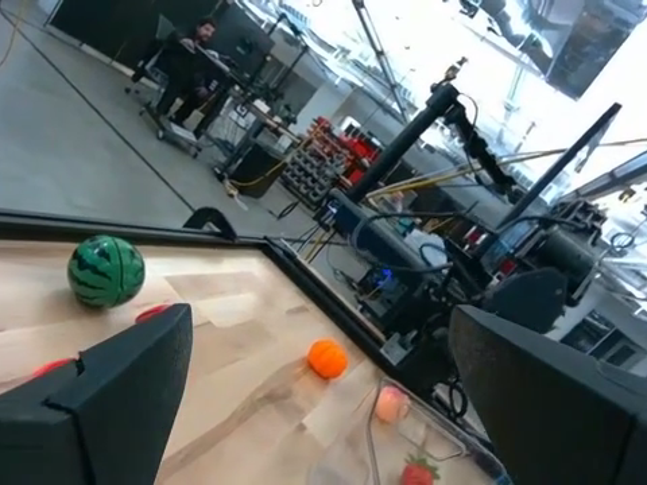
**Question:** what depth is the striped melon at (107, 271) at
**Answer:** 32.8 cm

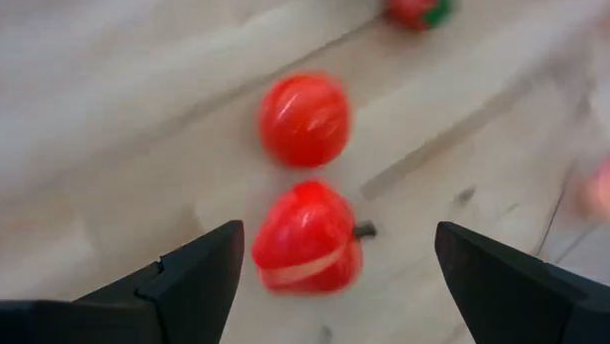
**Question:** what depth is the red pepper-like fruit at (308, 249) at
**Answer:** 15.1 cm

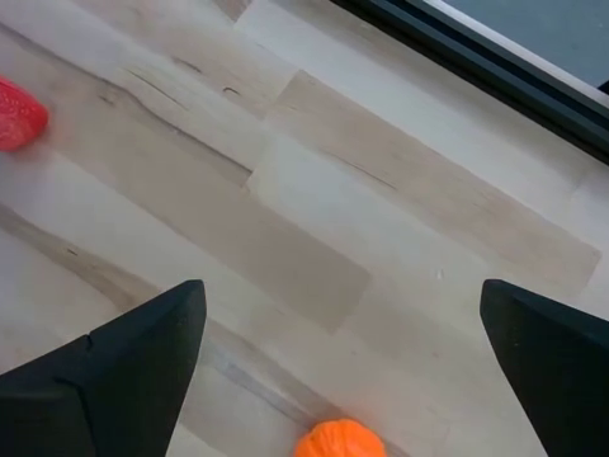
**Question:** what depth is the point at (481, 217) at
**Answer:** 25.1 cm

